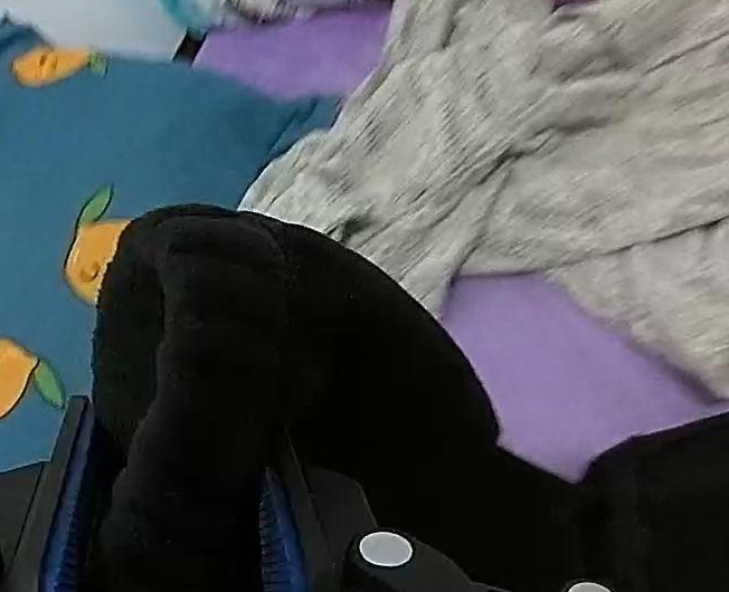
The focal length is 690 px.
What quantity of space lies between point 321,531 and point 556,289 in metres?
0.55

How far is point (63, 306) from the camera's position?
57.0cm

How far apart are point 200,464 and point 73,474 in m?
0.02

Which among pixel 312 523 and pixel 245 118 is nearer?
pixel 312 523

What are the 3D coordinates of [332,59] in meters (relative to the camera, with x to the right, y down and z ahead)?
(-0.032, -0.302, 0.855)

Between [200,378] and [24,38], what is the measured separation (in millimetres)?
866

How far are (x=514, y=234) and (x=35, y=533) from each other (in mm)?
570

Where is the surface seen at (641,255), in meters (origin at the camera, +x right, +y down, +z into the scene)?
(0.235, -0.030, 0.545)

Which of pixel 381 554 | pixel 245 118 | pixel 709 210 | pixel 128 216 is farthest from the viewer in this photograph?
pixel 245 118

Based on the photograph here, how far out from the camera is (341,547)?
0.278 feet

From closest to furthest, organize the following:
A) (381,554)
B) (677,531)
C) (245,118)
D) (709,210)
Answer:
(381,554), (677,531), (709,210), (245,118)

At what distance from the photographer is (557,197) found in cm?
59.2

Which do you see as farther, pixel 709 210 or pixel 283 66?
pixel 283 66

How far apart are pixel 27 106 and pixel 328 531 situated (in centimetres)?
75.3

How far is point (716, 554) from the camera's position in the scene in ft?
1.37

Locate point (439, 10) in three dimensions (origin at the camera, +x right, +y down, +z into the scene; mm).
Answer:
(95, -304, 706)

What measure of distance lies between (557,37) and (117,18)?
0.66 meters

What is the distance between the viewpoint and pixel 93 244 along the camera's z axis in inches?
23.57

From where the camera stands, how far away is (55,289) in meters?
0.58

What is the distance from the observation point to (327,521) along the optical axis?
9.0cm

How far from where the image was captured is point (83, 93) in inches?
27.16

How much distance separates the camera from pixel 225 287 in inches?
3.87

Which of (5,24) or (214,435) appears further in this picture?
(5,24)
